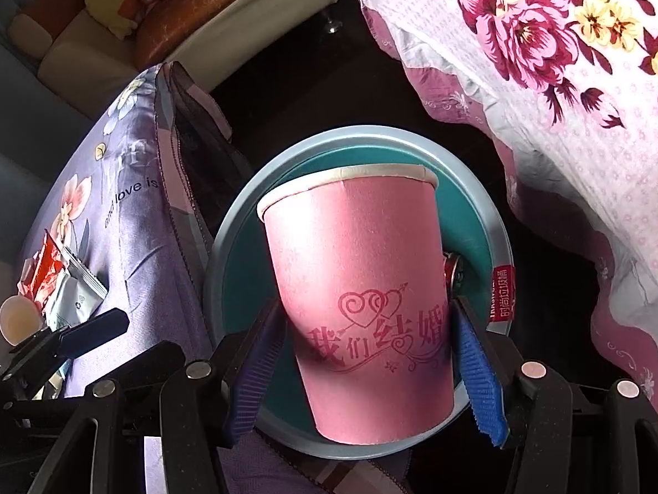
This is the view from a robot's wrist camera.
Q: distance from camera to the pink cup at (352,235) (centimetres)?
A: 9.5 cm.
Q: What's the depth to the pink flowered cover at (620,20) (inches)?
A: 4.6 in.
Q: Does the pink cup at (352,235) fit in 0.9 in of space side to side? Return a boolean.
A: False
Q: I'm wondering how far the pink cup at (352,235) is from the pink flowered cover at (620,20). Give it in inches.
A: 6.9 in.
